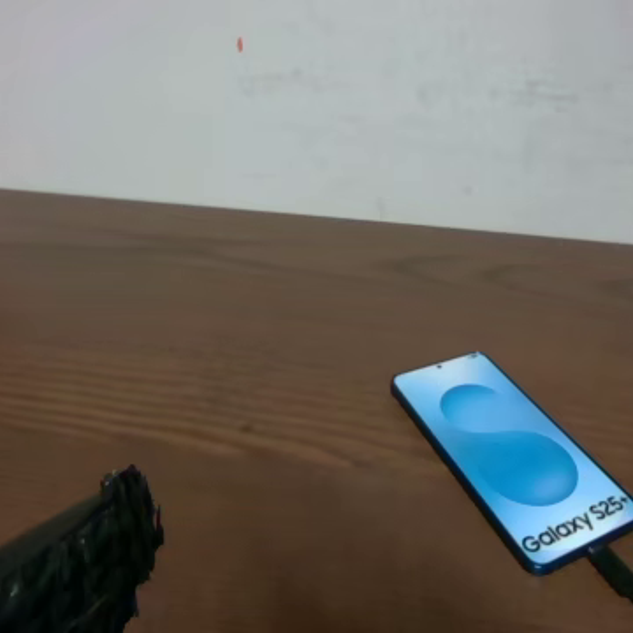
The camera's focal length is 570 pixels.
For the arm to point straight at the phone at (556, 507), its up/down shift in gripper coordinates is 5.8 in down.
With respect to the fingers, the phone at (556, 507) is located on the right.
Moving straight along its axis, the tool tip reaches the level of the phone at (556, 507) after 6.0 in.
